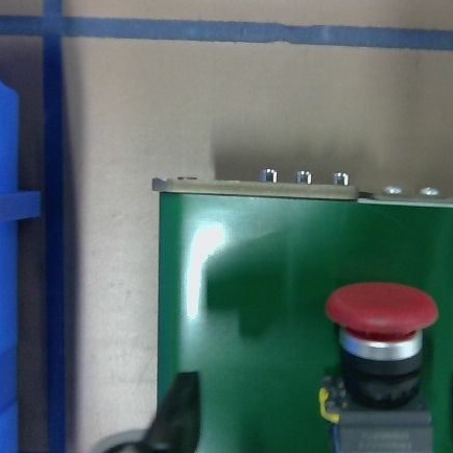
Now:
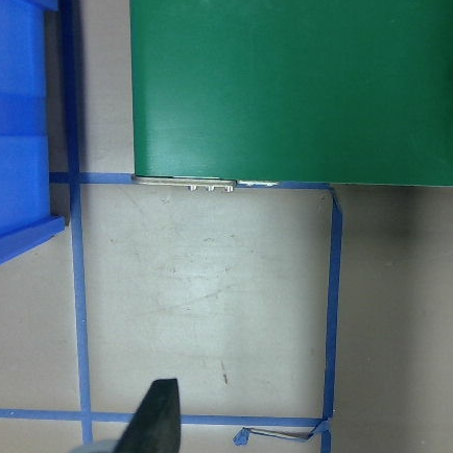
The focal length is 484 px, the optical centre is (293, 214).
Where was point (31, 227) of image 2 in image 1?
out of view
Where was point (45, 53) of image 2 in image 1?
[19, 274]
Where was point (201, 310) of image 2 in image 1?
out of view
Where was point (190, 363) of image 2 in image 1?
out of view
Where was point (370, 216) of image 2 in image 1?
out of view
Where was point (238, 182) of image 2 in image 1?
out of view
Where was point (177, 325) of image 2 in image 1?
out of view
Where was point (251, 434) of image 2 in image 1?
out of view
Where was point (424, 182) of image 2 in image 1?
out of view
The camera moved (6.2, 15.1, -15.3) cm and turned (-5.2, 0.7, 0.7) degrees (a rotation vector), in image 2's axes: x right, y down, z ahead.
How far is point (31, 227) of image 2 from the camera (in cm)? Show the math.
Same point in image 1: out of view, so can't triangulate
Depth by eye ≈ 39.3 cm
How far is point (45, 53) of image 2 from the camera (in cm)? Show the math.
Same point in image 1: (19, 274)
Lens distortion: small
Corrected for the turn = (19, 274) rotated by (5.2, -0.7, -0.7) degrees = (14, 233)
Shift in y = 233 − 53 = 180 px
Pixels from centre = 233 − 214 = 19 px
Depth = (focal length × move down − pixels from centre × move ahead) ÷ shift = (484 × 15.1 − 19 × (-15.3)) ÷ 180 = (7308.4 − (-290.7)) ÷ 180 = 7599.1 ÷ 180 = 42.2 cm
